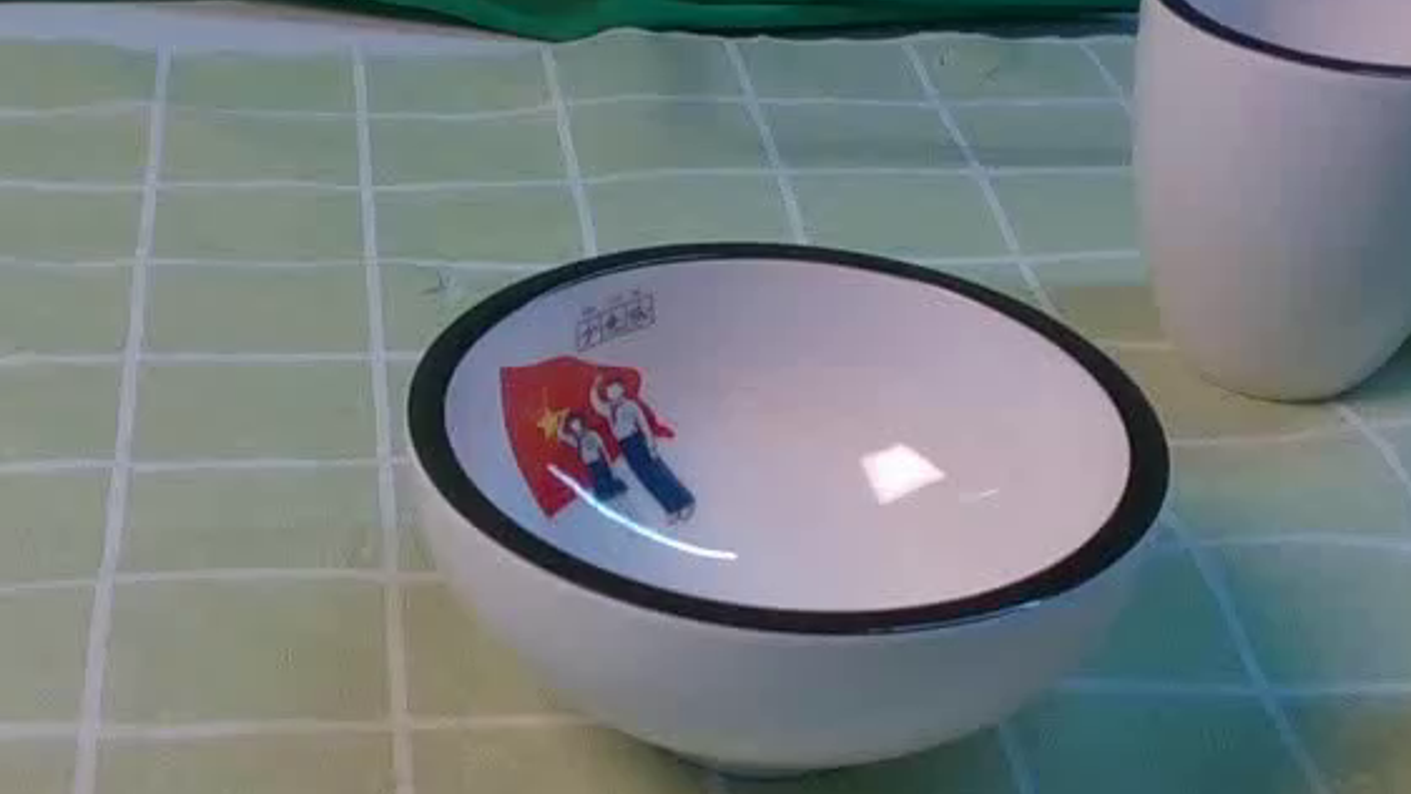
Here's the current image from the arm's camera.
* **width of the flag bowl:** 103 millimeters.
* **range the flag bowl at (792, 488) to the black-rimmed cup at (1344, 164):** 118 millimeters.
